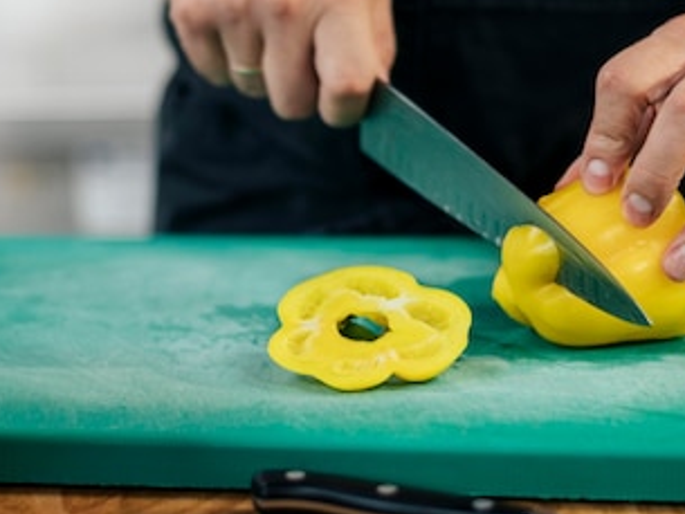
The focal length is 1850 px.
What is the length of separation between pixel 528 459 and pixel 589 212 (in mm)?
261

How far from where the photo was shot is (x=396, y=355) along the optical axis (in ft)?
4.06

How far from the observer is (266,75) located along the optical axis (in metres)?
1.48

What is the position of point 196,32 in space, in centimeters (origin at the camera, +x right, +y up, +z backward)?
(-12, 18, -151)

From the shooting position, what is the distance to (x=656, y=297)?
4.24 feet

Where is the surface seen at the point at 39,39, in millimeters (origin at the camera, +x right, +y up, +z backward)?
(-471, 339, -2867)

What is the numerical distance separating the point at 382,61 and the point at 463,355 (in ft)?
0.98

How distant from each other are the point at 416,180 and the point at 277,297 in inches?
5.6

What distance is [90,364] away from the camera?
4.32 feet

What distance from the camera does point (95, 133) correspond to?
279 cm

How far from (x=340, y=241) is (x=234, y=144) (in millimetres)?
260

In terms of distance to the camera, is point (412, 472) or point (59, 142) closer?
point (412, 472)

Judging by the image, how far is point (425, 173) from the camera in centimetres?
143

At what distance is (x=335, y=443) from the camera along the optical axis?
45.5 inches

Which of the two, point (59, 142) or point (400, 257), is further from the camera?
point (59, 142)

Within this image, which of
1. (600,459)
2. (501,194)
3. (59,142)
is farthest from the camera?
(59,142)

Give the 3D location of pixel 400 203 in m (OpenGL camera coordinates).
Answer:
(0.05, 0.05, -1.71)

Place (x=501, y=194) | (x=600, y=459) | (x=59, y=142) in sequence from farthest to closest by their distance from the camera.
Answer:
(x=59, y=142)
(x=501, y=194)
(x=600, y=459)

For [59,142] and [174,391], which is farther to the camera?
[59,142]

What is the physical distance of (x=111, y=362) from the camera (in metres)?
1.32

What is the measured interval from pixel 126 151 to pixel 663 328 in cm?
161

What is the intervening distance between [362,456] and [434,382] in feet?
0.39

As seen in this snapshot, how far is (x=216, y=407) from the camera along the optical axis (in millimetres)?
1216
